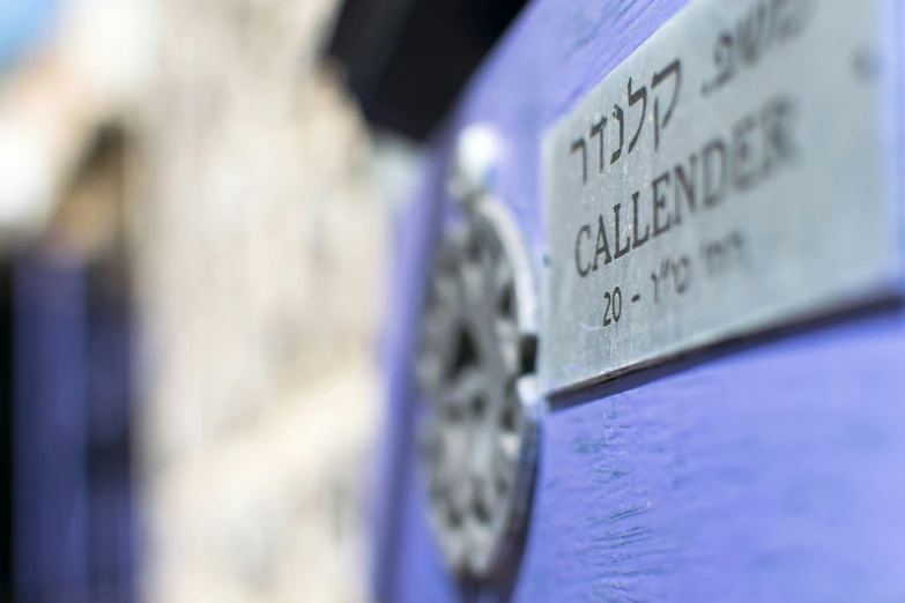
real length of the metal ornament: 9 centimeters
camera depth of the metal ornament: 34 centimeters
